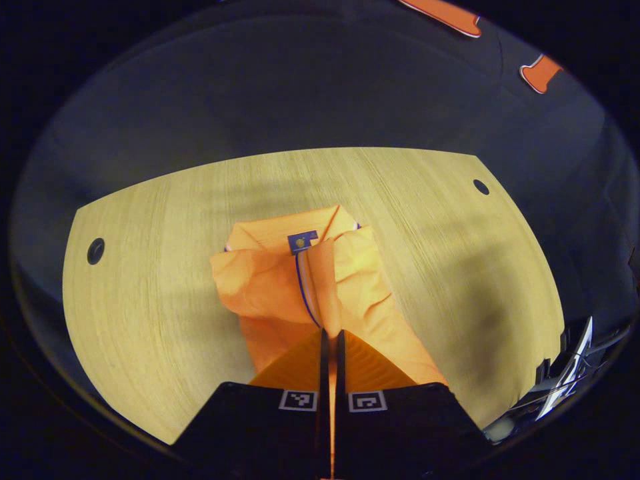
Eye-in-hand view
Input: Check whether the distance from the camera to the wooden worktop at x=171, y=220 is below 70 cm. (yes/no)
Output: yes
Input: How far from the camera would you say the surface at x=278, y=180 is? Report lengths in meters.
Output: 0.353
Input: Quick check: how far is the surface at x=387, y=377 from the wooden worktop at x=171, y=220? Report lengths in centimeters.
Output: 37.7
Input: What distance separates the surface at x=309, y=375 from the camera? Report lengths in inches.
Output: 3.4
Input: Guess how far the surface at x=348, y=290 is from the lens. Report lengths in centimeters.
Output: 25.5
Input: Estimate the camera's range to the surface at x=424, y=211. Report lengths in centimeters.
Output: 34.8
